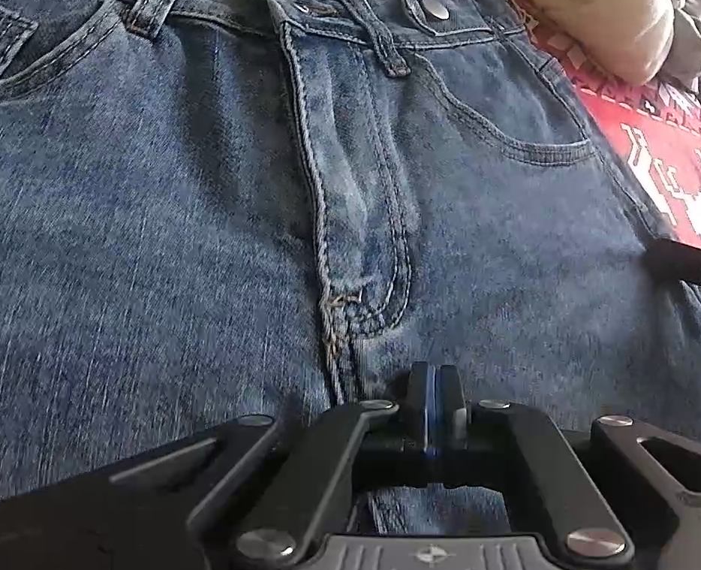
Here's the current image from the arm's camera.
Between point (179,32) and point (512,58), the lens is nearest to point (179,32).
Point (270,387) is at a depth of 14.2 cm.
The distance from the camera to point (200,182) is 16.3 cm.
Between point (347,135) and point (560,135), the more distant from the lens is point (560,135).
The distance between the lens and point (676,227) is 31.8 cm.
